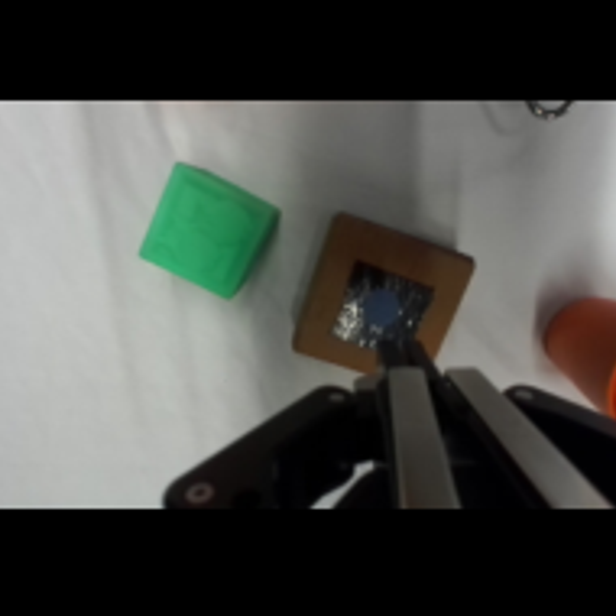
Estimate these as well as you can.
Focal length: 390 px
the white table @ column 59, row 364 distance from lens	29.4 centimetres.
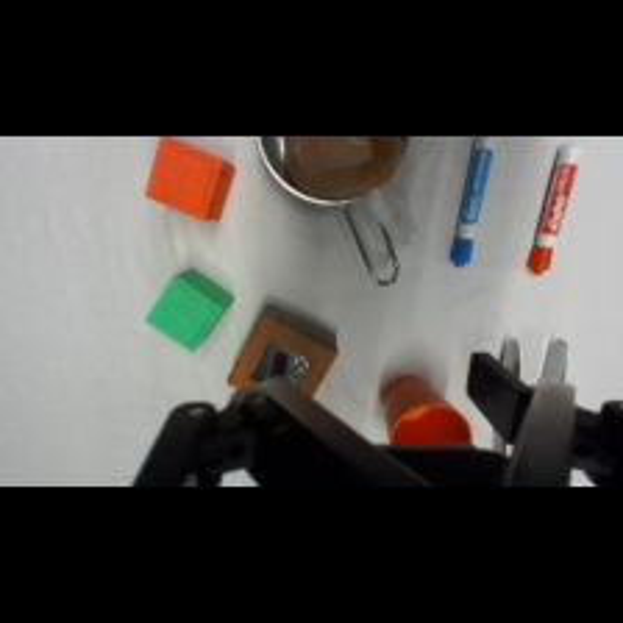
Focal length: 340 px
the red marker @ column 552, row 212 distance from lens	34.1 centimetres.
